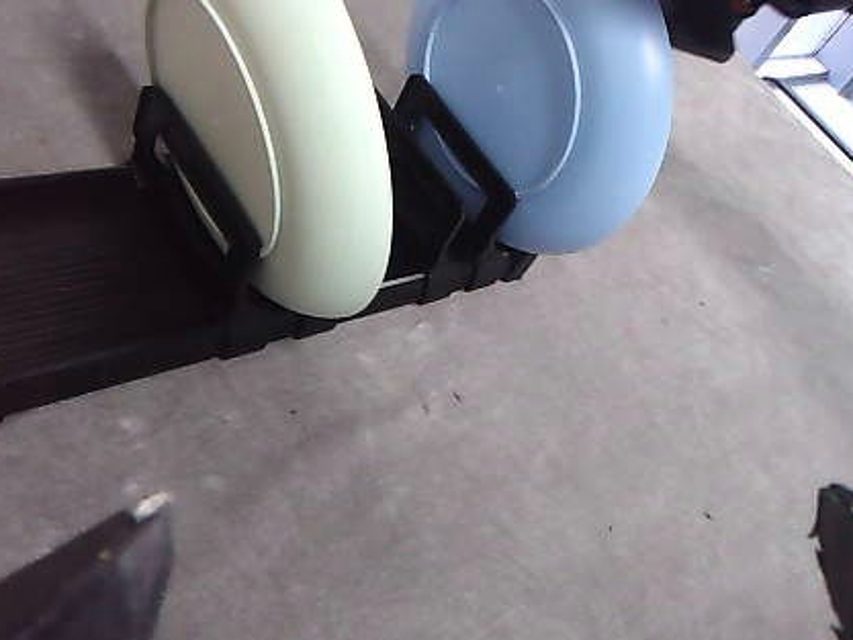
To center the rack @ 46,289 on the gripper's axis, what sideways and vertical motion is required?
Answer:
207 mm left and 76 mm down.
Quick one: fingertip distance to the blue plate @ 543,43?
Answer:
399 mm.
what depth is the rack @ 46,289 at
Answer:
428 mm.
